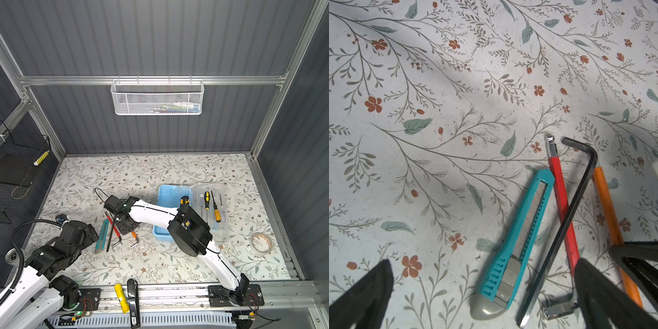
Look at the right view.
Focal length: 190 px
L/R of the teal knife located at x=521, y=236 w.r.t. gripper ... right
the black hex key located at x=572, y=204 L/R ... right
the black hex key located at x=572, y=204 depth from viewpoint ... 207 mm
